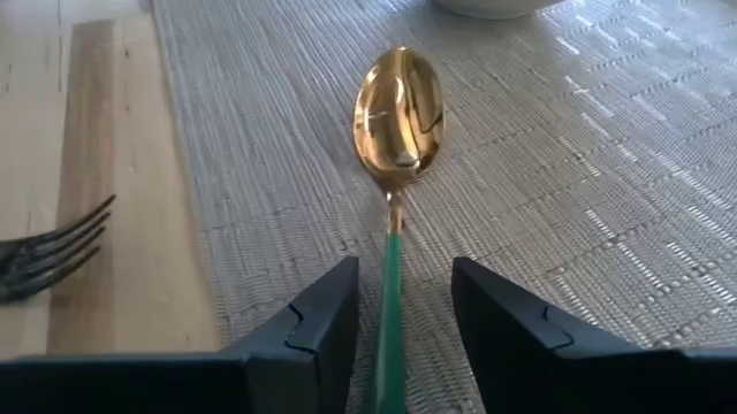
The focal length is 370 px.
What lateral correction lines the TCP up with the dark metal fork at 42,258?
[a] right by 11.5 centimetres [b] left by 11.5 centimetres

[b] left by 11.5 centimetres

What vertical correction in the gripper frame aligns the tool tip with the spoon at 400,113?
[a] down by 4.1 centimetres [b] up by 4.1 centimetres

[b] up by 4.1 centimetres

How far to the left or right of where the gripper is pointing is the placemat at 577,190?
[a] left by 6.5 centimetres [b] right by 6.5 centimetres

[b] right by 6.5 centimetres

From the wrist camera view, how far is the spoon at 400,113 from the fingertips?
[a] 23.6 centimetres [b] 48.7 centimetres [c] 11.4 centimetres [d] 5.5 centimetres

[d] 5.5 centimetres

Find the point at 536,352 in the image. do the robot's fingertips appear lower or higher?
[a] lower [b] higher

[b] higher

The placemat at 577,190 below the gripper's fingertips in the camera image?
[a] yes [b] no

[b] no

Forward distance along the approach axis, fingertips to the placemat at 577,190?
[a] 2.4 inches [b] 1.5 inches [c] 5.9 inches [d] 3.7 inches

[b] 1.5 inches

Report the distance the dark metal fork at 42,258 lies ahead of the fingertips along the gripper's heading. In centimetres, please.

0.6 centimetres.

